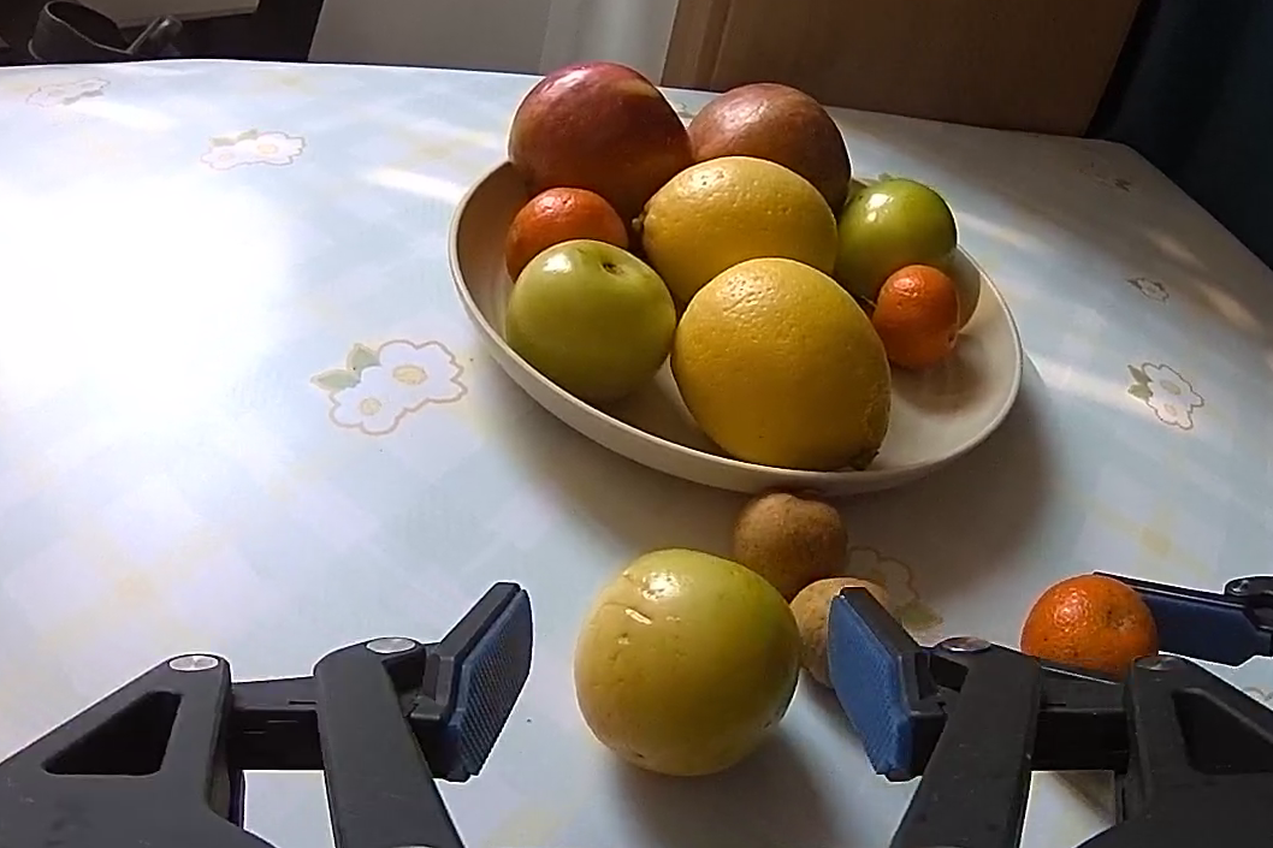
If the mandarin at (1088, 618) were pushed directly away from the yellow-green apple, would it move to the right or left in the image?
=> Right
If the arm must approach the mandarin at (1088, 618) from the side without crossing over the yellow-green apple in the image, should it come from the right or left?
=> Right
